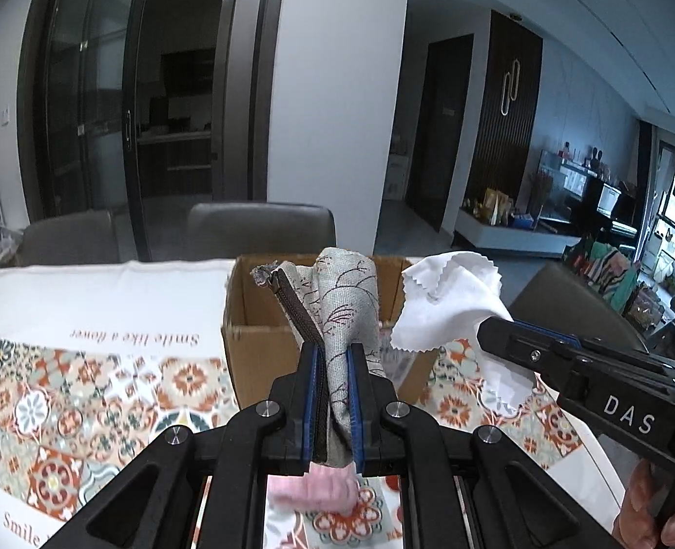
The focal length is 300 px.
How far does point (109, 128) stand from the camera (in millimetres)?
1404

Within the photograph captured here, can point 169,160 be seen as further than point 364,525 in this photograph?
Yes

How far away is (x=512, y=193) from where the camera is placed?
247.6 cm

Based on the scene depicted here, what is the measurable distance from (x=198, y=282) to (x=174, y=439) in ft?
1.822

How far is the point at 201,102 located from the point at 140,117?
818 mm

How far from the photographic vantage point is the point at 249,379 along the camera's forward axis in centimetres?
28.6

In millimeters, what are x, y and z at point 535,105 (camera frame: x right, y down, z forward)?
(1840, -1561, 2000)

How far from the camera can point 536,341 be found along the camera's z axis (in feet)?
0.362

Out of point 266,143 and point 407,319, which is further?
point 266,143

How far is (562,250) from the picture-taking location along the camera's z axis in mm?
2479

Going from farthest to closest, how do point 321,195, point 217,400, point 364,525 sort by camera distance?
point 321,195 → point 217,400 → point 364,525

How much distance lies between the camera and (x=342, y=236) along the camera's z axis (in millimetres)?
1584

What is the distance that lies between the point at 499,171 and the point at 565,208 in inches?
45.69

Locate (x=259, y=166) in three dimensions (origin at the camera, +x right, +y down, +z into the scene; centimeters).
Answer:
(-36.2, -50.3, 130.2)

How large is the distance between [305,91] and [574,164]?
9.627ft

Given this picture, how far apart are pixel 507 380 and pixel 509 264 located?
2733 mm

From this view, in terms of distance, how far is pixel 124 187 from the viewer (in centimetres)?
133.6

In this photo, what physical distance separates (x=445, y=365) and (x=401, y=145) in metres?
3.563

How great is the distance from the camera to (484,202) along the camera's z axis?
7.515ft

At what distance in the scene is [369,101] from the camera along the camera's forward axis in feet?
4.028

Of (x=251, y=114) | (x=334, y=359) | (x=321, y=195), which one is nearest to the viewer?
(x=334, y=359)

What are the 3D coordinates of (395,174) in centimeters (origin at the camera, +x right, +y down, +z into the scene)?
(71.3, -120.7, 346.0)

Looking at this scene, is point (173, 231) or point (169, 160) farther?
point (169, 160)
